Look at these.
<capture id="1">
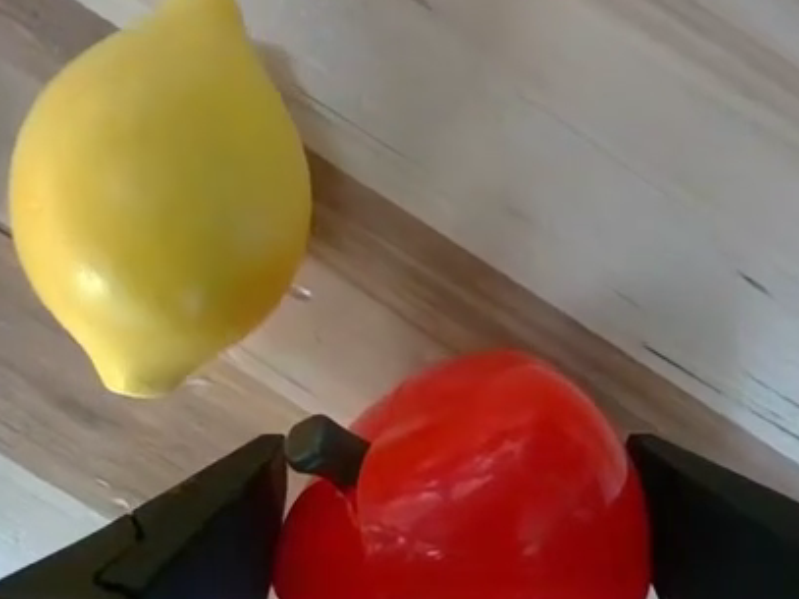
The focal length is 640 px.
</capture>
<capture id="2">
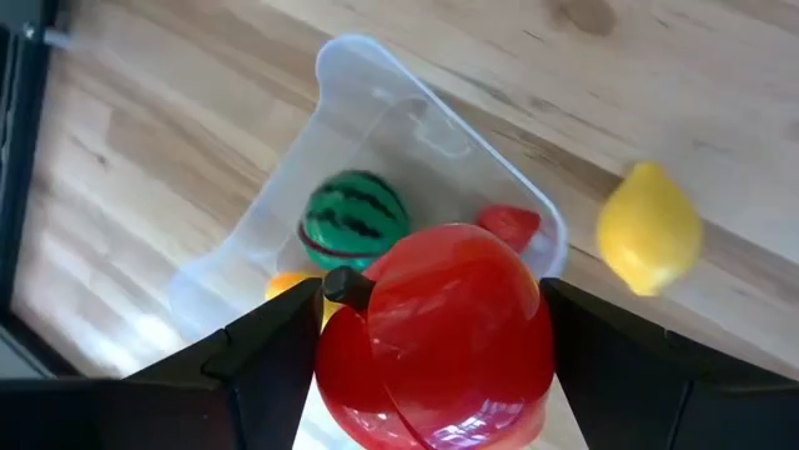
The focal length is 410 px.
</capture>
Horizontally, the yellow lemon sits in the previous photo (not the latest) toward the left.
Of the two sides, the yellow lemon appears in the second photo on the right.
